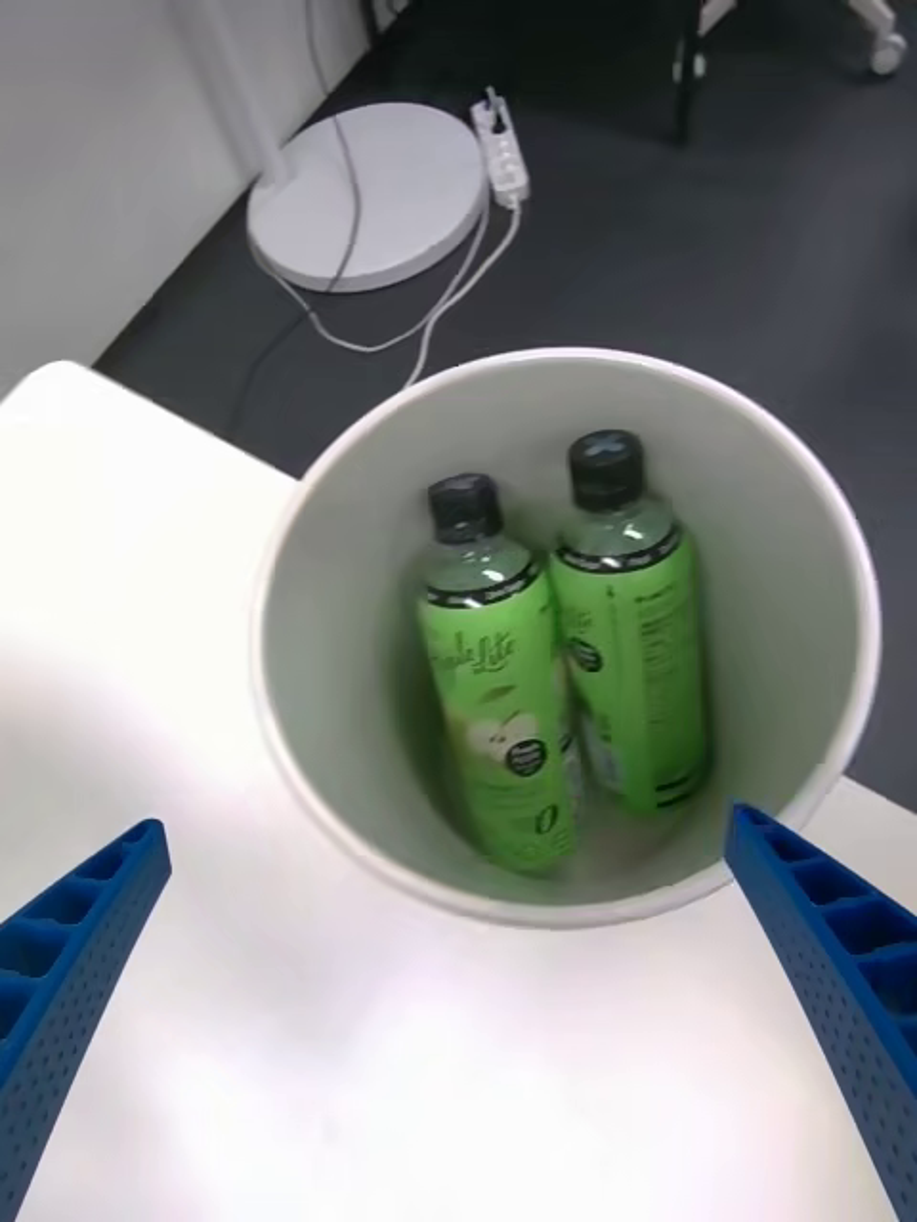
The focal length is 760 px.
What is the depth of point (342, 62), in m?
1.899
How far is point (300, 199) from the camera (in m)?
1.721
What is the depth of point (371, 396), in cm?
150.1
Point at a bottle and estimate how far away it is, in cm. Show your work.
Location: (497, 692)
Edges: (435, 686), (565, 665)
Span in the image = √((565 - 435)² + (686 - 665)²) = 132 px
Real span ≈ 6.2 cm
Depth = focal length · real span / span in the image = 760 · 6.2 / 132 = 35.7 cm
